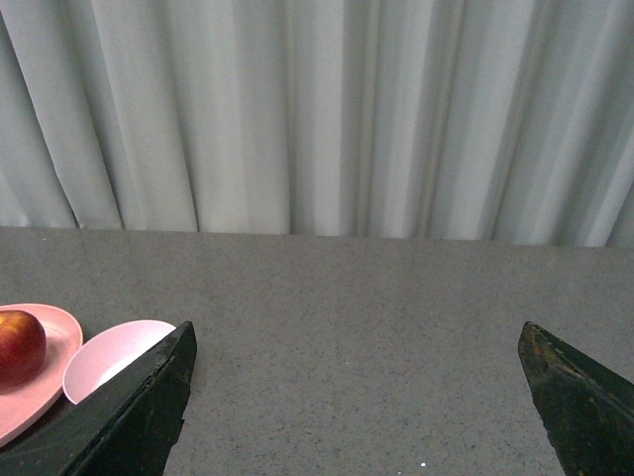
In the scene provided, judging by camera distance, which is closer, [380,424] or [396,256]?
[380,424]

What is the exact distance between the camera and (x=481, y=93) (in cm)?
62.0

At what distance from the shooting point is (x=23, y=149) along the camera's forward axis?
2.169ft

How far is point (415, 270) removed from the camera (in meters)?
0.638

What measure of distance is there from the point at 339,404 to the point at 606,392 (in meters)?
0.375

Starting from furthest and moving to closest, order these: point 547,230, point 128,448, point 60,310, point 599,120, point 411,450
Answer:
point 547,230 → point 599,120 → point 60,310 → point 411,450 → point 128,448

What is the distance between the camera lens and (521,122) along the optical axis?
25.96 inches

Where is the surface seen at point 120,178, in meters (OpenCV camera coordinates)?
(-0.356, -0.117, 0.708)

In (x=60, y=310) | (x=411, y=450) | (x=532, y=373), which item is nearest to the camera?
(x=532, y=373)

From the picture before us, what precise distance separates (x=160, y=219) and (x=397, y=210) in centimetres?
43.6

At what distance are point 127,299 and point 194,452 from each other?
0.913ft

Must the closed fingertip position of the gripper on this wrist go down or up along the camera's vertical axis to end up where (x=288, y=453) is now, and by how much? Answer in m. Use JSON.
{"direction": "down", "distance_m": 0.177}

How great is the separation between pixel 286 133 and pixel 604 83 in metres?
0.493

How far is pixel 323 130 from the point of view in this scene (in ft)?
2.124

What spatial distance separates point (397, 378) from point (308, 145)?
0.406 metres

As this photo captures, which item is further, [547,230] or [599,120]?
[547,230]

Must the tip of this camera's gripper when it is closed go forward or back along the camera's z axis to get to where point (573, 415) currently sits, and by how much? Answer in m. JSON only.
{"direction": "back", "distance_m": 0.019}

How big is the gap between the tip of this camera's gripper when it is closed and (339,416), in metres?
0.344

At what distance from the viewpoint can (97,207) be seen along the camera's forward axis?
72.1 centimetres

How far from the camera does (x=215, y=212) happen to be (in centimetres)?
73.0

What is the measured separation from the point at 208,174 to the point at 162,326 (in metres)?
0.319

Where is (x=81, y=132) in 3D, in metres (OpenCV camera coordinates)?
(-0.388, -0.182, 0.644)

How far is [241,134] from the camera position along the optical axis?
640 millimetres

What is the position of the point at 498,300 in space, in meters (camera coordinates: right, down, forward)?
(0.263, 0.084, 0.570)

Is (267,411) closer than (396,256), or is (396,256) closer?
(267,411)

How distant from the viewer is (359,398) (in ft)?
1.393

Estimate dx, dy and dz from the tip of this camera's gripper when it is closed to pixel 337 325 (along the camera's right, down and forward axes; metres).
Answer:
(0.018, 0.087, 0.422)
